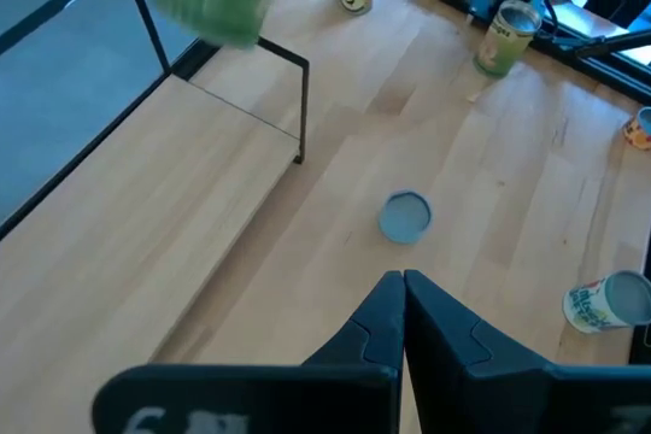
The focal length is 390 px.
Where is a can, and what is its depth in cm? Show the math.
Position in the image: (516, 23)
Endpoints: (488, 29), (524, 47)
Size in pixels = sqrt((524 - 488)^2 + (47 - 29)^2) = 40 px
True size ≈ 6.4 cm
Distance = focal length * true size / size in pixels = 390 * 6.4 / 40 = 62.4 cm
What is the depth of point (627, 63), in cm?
71.3
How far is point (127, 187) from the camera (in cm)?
44.1
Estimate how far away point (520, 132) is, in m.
0.629
